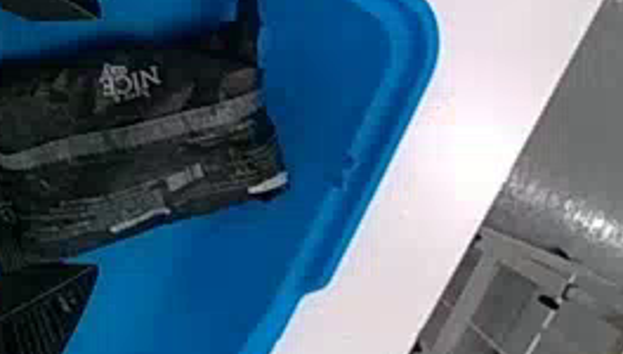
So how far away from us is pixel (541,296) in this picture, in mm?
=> ~982 millimetres.
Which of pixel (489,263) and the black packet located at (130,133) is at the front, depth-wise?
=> The black packet located at (130,133).
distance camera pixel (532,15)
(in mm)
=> ~324 millimetres.
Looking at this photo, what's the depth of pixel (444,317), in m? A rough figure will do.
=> ~1.76 metres.
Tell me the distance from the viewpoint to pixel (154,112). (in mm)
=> ~180 millimetres.
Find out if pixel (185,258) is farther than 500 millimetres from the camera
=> No.
